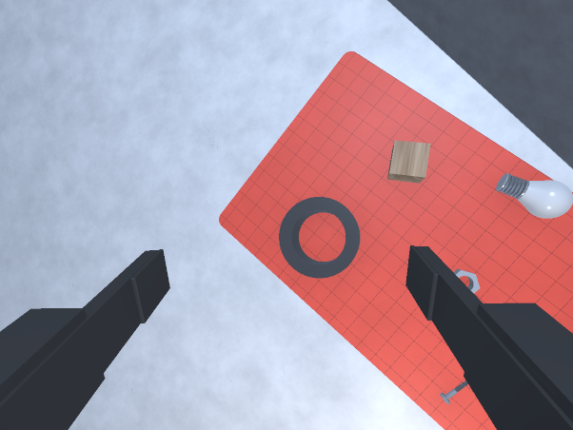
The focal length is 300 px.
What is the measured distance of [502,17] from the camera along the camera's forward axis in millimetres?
696

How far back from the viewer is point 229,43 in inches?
20.86

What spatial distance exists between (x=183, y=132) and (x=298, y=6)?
0.287 m

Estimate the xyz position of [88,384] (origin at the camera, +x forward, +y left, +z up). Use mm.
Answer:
(88, 57, -49)

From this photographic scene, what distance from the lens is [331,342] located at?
0.452 m

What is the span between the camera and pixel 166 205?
54.1cm

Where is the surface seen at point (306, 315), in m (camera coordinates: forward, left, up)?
(0.465, -0.031, -0.155)

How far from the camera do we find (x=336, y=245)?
1.507 ft

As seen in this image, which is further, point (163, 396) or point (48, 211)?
point (48, 211)

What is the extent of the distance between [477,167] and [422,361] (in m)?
0.282

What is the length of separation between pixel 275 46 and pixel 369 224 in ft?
1.097

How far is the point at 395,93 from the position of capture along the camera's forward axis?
0.452 metres

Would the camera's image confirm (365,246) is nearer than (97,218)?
Yes

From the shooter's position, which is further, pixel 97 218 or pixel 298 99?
pixel 97 218

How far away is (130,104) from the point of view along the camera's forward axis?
22.63 inches

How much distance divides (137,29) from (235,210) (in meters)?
0.403

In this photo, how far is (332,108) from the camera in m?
0.475
